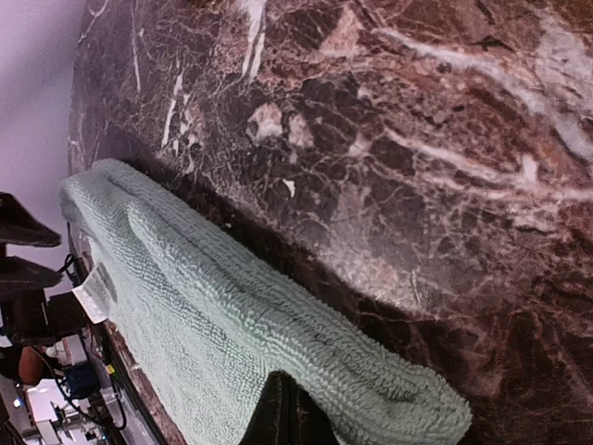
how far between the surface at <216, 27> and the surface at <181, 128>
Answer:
0.05 metres
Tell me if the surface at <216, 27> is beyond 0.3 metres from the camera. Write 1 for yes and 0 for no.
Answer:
0
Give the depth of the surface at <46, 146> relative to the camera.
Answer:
0.45 metres
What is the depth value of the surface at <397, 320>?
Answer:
0.07 metres
